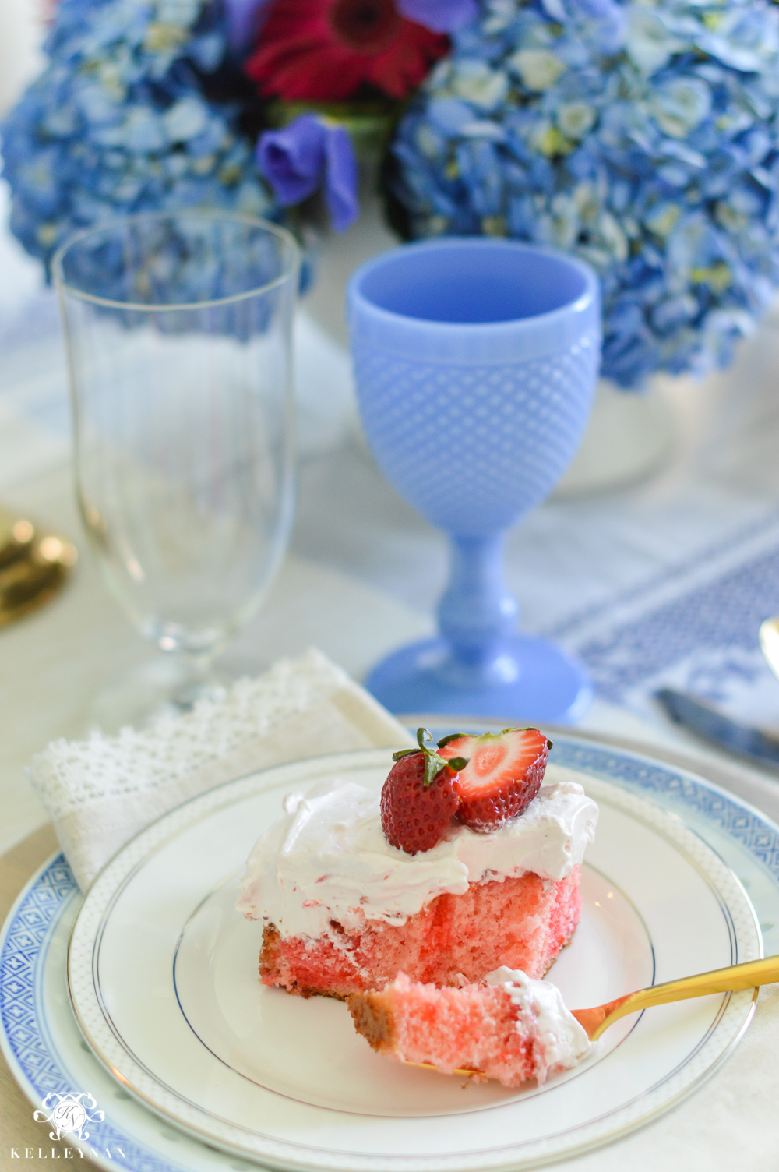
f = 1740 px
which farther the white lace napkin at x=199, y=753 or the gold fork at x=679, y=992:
white lace napkin
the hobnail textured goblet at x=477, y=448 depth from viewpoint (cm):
55.7
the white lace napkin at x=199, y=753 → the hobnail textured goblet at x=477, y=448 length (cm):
13.1
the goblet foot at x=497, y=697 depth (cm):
61.4
